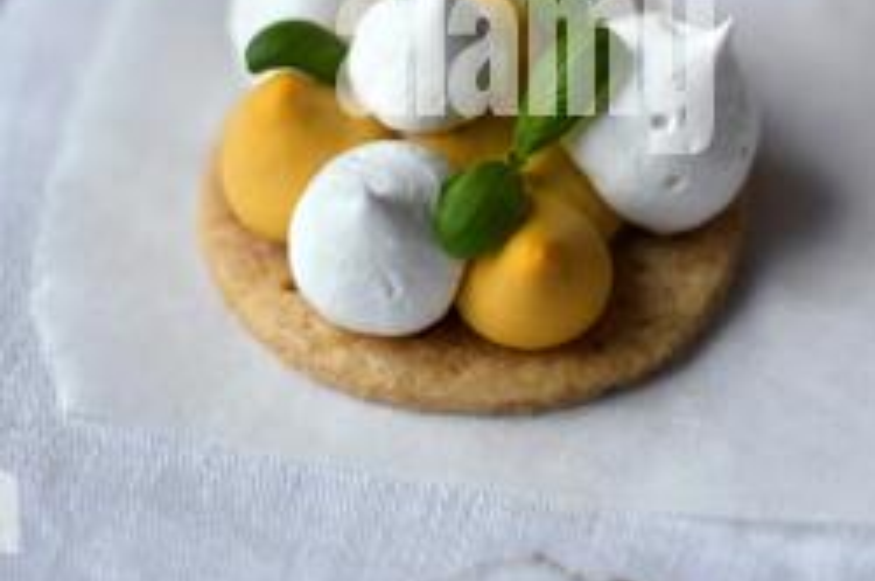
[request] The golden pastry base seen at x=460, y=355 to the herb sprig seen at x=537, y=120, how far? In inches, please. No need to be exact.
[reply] 1
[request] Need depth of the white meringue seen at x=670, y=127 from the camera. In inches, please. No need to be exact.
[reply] 16
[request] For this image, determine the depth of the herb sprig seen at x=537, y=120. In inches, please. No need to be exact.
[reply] 16
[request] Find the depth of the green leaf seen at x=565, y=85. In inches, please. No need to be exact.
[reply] 16
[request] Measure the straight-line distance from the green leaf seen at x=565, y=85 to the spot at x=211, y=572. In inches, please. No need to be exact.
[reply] 3
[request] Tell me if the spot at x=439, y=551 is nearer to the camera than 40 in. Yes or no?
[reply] yes
